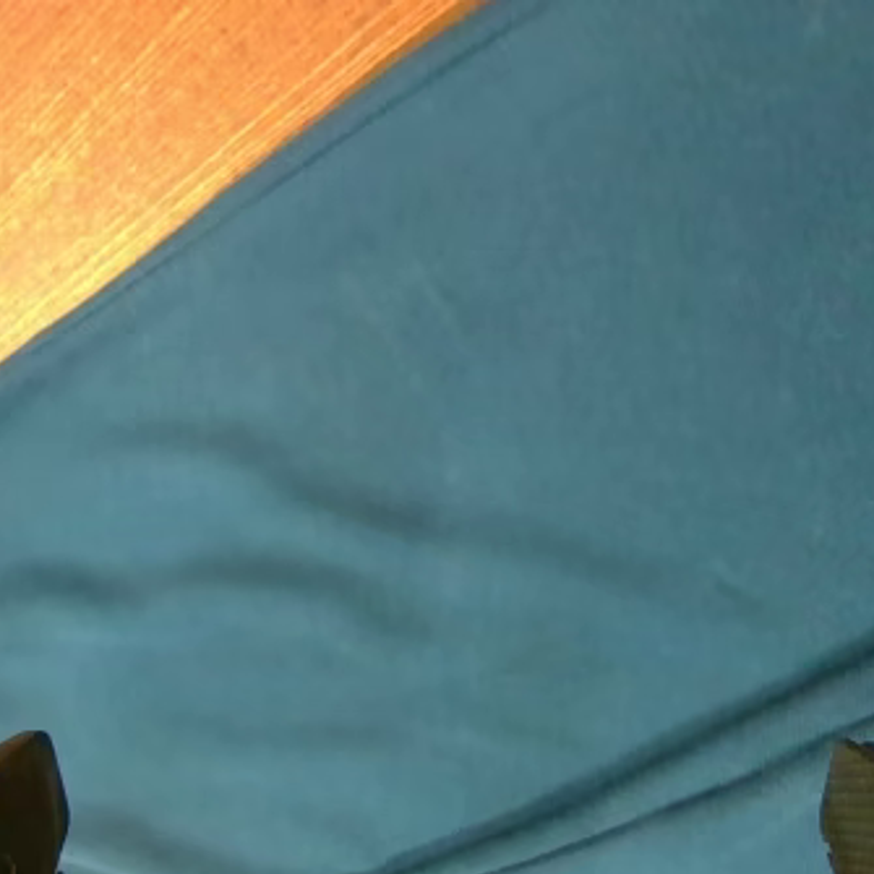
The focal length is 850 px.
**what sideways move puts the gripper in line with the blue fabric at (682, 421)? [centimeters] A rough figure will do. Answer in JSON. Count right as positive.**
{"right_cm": 6}

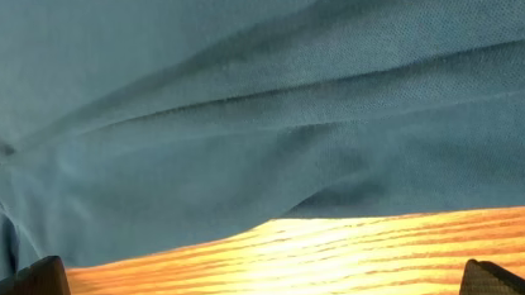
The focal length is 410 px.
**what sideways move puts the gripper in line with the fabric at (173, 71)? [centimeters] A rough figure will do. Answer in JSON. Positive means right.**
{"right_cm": -6}

